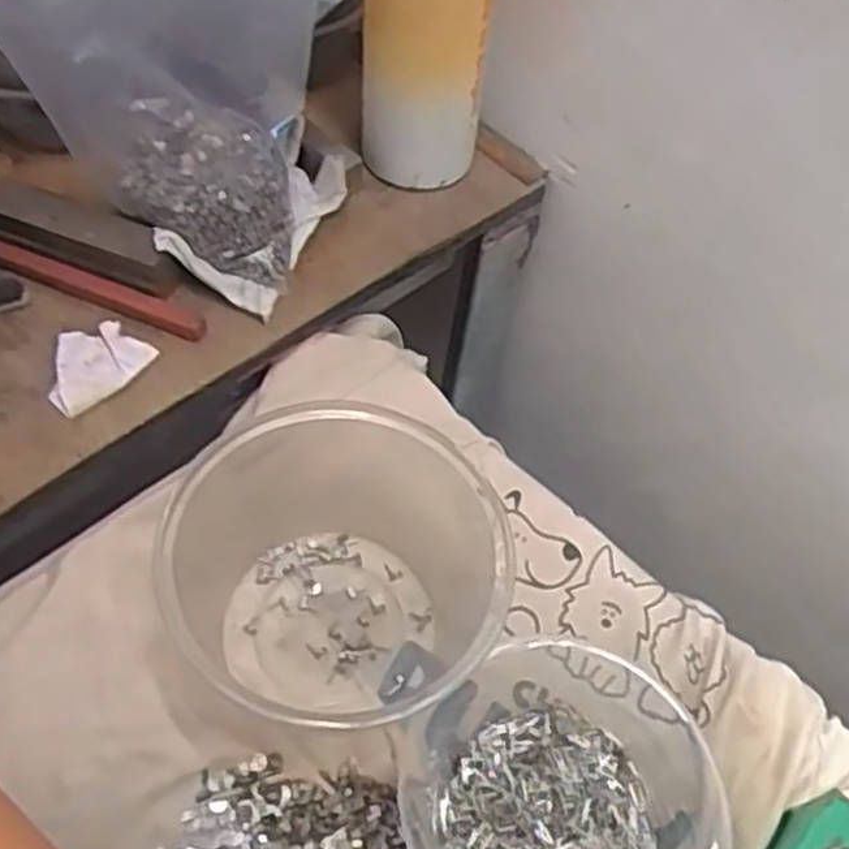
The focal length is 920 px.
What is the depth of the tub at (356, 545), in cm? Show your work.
Opposite edges: (154, 566), (513, 566)
Real size ≈ 16.4 cm
Size in the image = 513 − 154 = 359 px
Depth = focal length × real size / size in the image = 920 × 16.4 / 359 = 42.0 cm
